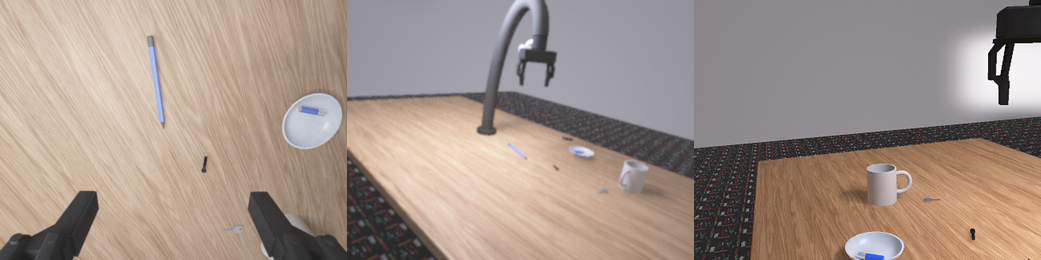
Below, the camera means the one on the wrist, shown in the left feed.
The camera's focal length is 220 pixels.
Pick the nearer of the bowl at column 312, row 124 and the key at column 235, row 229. The bowl
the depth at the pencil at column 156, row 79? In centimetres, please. About 34.9cm
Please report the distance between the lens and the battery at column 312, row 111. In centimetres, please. About 36.8cm
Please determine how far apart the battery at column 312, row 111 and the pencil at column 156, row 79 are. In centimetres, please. About 26.0cm
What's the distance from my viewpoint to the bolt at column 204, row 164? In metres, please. About 0.411m
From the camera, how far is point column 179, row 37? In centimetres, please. About 33.6cm
